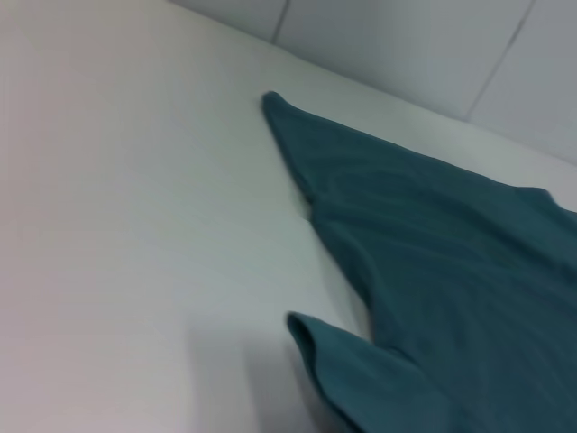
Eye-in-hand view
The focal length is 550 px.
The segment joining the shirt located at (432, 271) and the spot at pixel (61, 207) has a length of 27.4 centimetres.
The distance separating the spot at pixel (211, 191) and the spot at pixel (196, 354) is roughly 16.6 centimetres.
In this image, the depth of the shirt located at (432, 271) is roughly 43.2 centimetres.
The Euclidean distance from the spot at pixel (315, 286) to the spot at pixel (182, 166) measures 14.4 centimetres.
